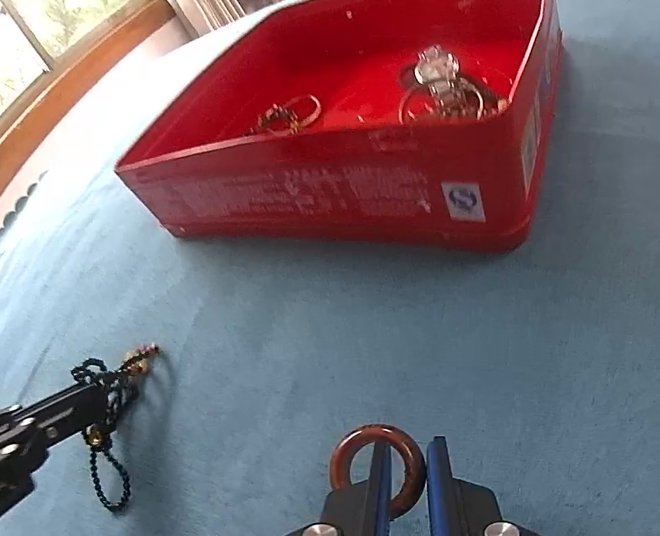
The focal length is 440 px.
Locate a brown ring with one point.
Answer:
[414,467]

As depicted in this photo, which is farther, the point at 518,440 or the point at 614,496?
the point at 518,440

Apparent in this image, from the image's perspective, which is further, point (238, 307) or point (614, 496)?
point (238, 307)

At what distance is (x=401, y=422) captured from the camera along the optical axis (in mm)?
152

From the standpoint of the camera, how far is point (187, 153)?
8.36 inches

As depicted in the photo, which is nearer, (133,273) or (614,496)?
(614,496)

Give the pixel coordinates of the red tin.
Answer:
(337, 197)

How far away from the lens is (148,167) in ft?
0.775

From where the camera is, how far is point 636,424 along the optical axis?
0.368ft

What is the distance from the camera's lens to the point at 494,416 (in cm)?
13.8

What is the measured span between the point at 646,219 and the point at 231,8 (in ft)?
7.534

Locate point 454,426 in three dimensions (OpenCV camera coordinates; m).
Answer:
(0.043, 0.056, 0.142)

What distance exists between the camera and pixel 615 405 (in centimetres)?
12.0

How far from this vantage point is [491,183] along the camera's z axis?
151mm

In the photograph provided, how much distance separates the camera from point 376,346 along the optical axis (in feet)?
0.578

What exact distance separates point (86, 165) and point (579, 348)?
0.670 metres

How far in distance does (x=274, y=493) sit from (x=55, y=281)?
34.8 centimetres

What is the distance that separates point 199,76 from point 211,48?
43.8 centimetres

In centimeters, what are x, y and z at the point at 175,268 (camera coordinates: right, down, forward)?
(-10.3, -0.2, 27.8)
